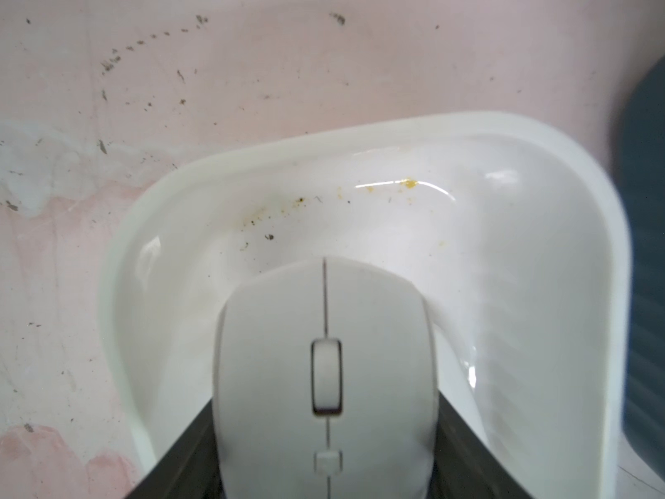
Prompt: how far between pixel (x=134, y=22) and the glossy white oval computer mouse @ (x=323, y=366)
(in centimeters) Reply in plain English.
Response: Close to 16.1 centimeters.

Prompt: Could you estimate how far the glossy white oval computer mouse @ (x=323, y=366) is from the camera? (in centimeters) Reply in plain English.
Response: Roughly 6.6 centimeters.

Prompt: Can you tell how far pixel (x=68, y=216) is from the camera? (in centimeters) Reply in plain English.
Response: About 14.0 centimeters from the camera.

Prompt: Is pixel (x=451, y=392) more remote from the camera than pixel (x=468, y=36)? (Y/N)
Response: Y

Prompt: Seen from the camera, which is farther off, pixel (x=134, y=22) or pixel (x=394, y=420)? Reply in plain English.
Response: Farther: pixel (x=134, y=22)

